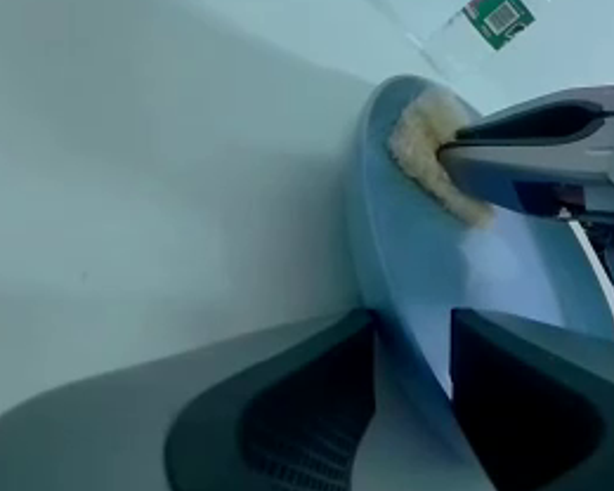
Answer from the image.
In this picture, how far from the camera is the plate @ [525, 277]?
206 millimetres
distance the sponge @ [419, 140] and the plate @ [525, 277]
117 millimetres
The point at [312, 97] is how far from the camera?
186 millimetres
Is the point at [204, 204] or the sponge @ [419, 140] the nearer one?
The point at [204, 204]
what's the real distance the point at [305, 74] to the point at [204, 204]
111 millimetres
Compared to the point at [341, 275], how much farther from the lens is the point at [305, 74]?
43 millimetres
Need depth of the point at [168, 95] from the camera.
131 millimetres
